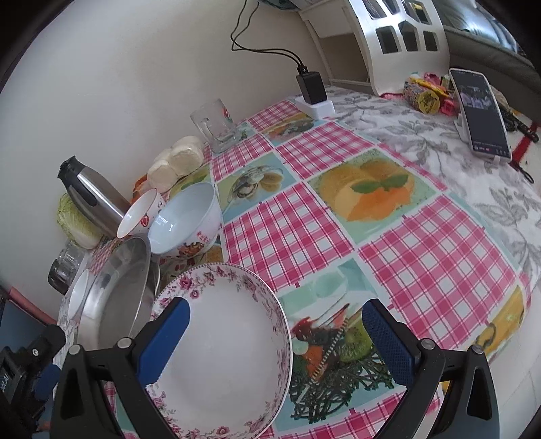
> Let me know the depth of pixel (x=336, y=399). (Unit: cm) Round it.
Its depth is about 11 centimetres.
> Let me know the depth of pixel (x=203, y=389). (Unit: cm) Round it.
Its depth is about 14 centimetres.
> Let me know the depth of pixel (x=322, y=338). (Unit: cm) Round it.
Its depth is about 14 centimetres.
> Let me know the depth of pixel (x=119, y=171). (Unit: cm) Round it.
Its depth is about 53 centimetres.
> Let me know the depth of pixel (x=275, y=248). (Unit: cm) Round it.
Its depth is about 22 centimetres.
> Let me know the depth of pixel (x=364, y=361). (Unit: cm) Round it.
Its depth is about 12 centimetres.
